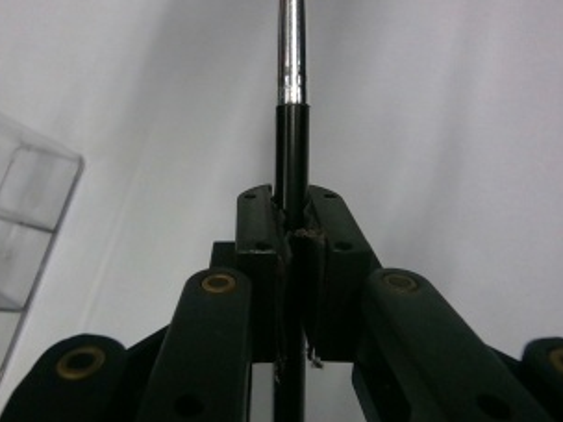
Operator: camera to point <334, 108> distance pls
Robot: Approx. 6.8 inches
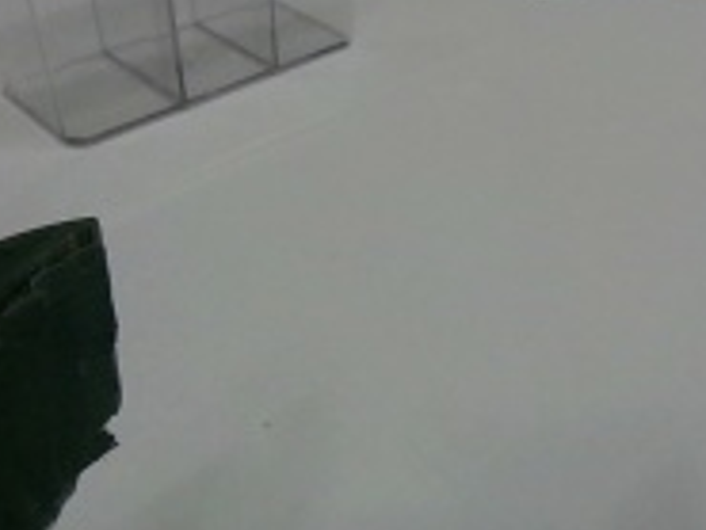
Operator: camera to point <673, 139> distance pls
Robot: Approx. 11.6 inches
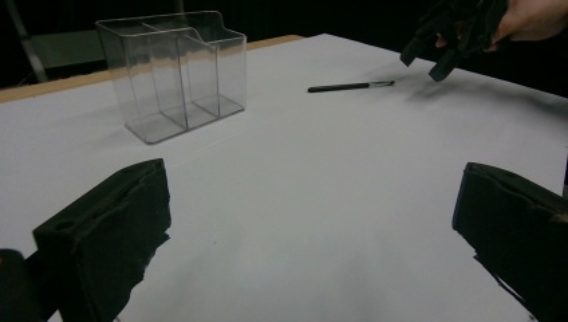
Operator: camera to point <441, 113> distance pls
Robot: Approx. 15.5 inches
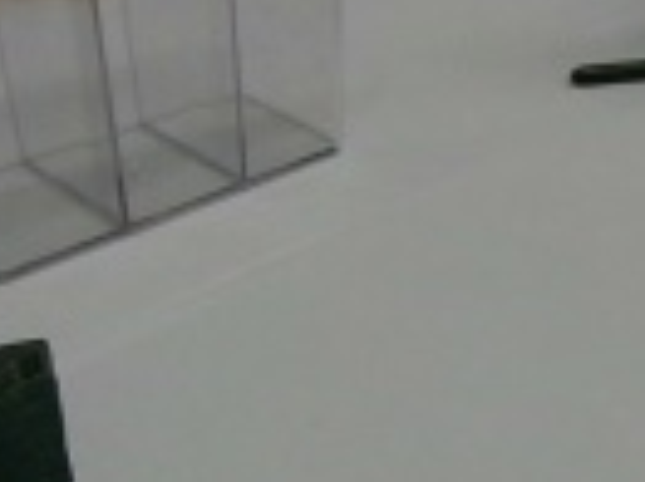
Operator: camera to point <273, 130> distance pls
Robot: Approx. 13.5 inches
